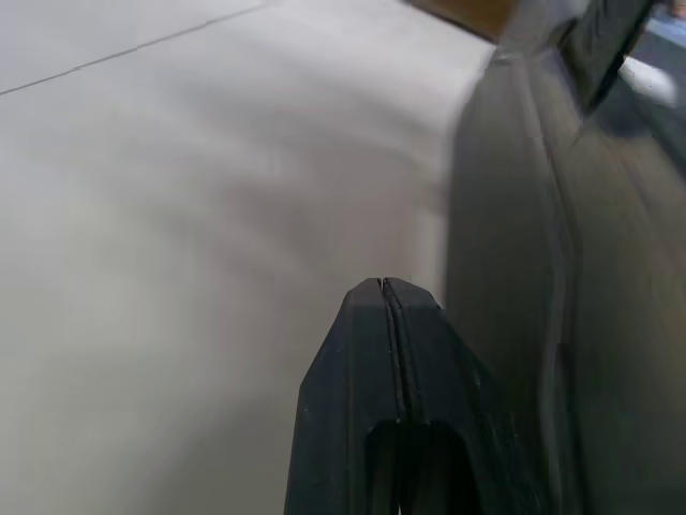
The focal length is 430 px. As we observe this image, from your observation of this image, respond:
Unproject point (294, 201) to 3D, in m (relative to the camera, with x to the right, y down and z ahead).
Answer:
(-0.021, -0.025, 0.180)

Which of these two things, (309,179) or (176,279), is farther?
(309,179)

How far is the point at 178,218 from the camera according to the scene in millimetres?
159

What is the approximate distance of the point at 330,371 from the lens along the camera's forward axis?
0.213 feet

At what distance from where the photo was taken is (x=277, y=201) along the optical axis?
178 millimetres

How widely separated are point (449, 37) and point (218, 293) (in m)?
0.361

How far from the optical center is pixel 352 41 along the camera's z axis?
0.323 meters

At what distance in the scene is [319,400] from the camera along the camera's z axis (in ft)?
0.203

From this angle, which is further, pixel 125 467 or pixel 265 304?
pixel 265 304

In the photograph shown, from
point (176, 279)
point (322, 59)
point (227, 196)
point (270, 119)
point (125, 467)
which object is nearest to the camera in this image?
point (125, 467)

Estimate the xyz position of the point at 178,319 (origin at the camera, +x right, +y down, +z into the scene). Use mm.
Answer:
(-51, 18, 132)

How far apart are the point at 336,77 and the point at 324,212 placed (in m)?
0.135

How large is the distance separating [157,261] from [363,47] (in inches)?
9.85

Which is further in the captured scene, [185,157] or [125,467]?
[185,157]

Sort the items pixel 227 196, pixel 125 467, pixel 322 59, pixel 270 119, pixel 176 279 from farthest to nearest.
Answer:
pixel 322 59 → pixel 270 119 → pixel 227 196 → pixel 176 279 → pixel 125 467

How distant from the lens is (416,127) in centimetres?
25.1

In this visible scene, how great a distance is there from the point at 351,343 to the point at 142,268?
0.332ft

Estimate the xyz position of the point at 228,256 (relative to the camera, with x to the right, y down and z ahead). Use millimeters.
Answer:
(-41, -1, 153)

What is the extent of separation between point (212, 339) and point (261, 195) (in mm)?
70

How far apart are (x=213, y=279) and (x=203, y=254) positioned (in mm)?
12

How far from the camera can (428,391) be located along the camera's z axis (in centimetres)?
6.1

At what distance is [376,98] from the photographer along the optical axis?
0.873 feet

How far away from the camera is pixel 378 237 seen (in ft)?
0.582
